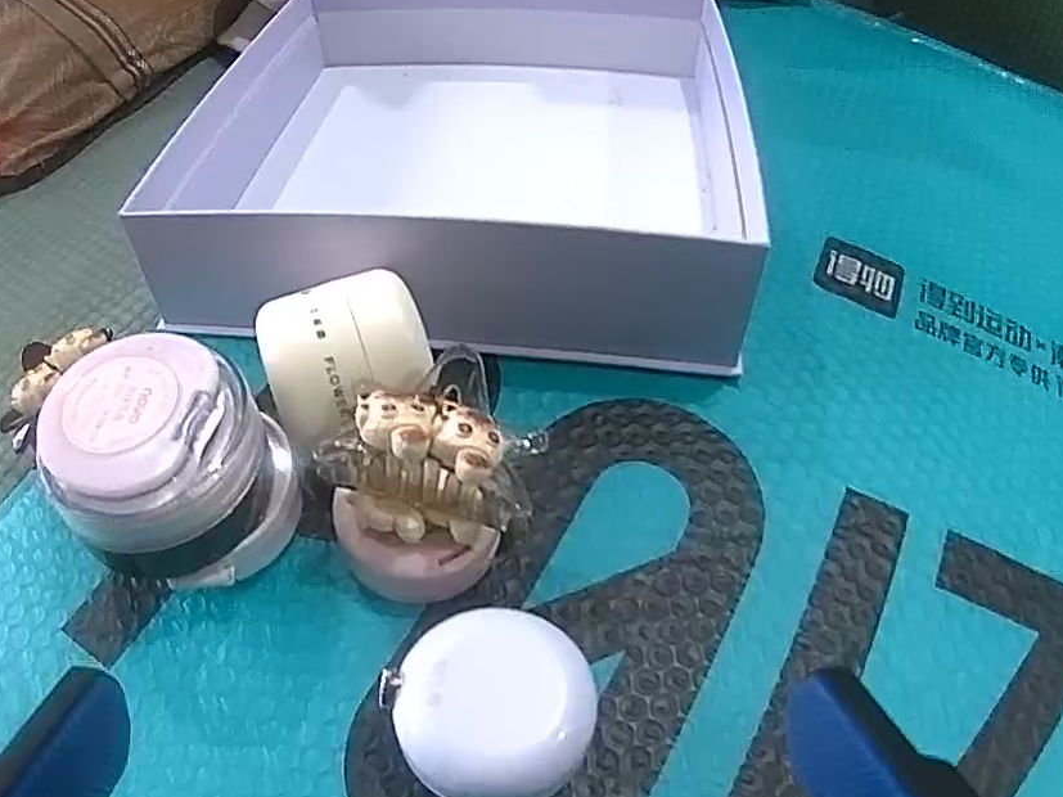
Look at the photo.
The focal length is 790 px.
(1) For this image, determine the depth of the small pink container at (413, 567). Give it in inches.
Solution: It's about 8.3 inches away.
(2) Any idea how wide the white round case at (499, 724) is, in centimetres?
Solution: Approximately 5.0 centimetres.
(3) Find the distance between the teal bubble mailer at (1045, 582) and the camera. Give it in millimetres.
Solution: Its depth is about 208 millimetres.
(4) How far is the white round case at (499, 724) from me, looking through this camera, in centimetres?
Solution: The white round case at (499, 724) sits about 17.3 centimetres away.
